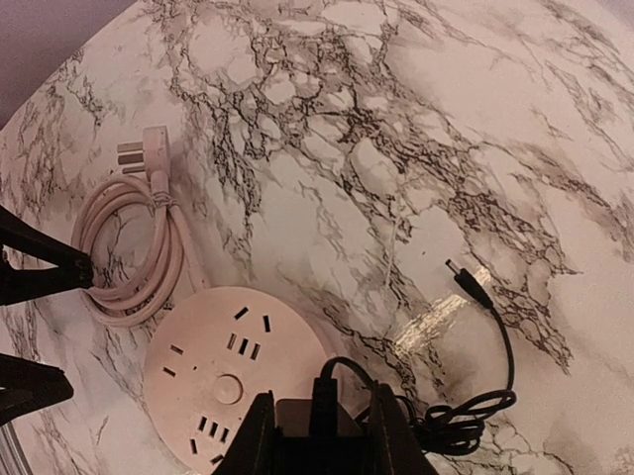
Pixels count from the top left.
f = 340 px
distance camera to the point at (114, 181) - 9 inches.
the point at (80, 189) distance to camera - 10 inches.
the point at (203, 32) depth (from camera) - 11 inches.
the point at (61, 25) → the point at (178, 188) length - 15 inches.
